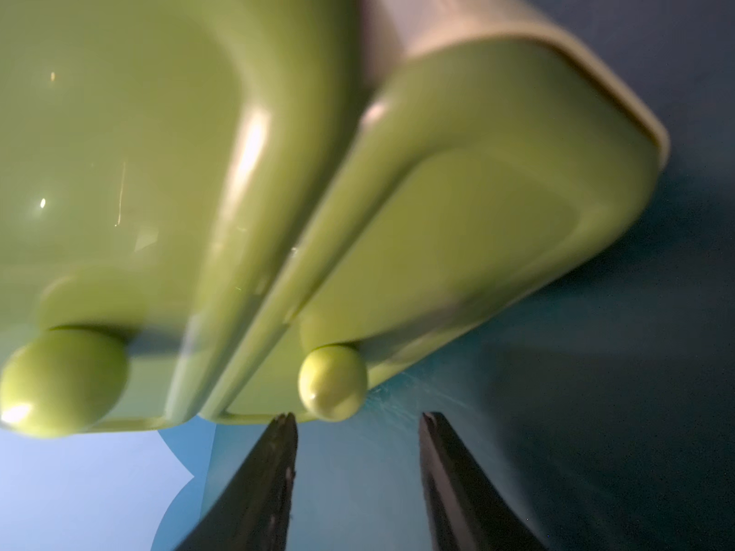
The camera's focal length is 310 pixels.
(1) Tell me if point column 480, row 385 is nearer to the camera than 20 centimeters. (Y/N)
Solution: Y
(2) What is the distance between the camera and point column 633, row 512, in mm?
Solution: 67
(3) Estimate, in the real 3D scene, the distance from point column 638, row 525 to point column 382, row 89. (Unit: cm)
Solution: 9.0
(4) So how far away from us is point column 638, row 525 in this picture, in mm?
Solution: 67
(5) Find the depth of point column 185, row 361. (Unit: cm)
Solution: 9.6
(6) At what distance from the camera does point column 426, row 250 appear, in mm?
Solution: 68
